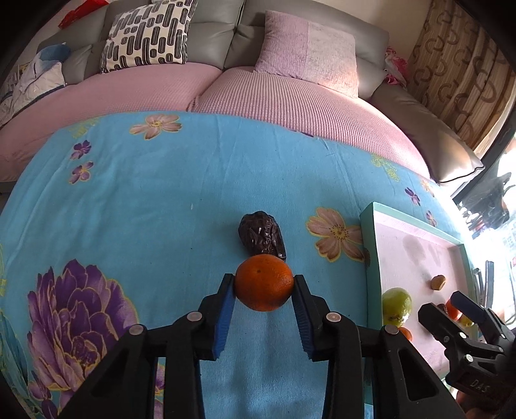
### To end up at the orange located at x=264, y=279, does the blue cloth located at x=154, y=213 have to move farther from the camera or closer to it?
Closer.

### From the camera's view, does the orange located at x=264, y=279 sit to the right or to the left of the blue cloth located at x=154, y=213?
Right.

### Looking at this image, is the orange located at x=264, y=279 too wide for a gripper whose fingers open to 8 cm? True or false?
False.

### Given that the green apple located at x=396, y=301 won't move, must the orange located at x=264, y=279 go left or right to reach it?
Right.

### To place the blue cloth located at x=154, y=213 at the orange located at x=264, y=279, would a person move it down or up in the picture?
Down.

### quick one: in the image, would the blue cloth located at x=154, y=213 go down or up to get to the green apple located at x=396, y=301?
Down.

